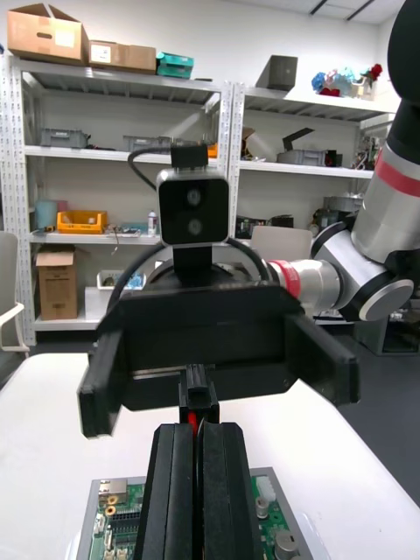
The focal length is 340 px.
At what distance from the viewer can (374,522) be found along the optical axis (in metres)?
0.48

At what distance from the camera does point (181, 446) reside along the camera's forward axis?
0.09 meters

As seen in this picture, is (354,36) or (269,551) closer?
(269,551)

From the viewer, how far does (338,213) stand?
2.88 m

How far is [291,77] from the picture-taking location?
2292mm

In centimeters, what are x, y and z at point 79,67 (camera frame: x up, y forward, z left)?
(134.3, 215.7, 81.2)

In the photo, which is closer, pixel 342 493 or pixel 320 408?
pixel 342 493

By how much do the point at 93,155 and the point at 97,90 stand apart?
0.51 metres

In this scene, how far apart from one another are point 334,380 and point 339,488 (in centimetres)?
51.2

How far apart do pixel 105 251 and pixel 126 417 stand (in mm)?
2175

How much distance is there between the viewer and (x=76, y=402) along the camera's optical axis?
0.73 m

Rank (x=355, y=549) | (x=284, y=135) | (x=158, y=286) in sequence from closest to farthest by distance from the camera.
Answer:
(x=158, y=286) < (x=355, y=549) < (x=284, y=135)

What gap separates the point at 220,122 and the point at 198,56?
2.034 feet

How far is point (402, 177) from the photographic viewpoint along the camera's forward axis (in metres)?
0.30

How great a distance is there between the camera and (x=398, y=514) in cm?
49.9

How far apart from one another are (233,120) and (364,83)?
3.705ft

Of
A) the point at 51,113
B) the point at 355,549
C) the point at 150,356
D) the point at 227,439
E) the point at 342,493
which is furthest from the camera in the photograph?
the point at 51,113

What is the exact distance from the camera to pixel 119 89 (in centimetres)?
238.3

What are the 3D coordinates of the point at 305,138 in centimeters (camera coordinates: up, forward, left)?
(118.1, 287.5, -83.0)

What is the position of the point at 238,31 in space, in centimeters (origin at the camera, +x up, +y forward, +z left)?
(187.9, 257.9, -23.8)

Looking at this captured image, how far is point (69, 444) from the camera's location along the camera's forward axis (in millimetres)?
604

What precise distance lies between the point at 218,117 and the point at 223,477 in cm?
264.4
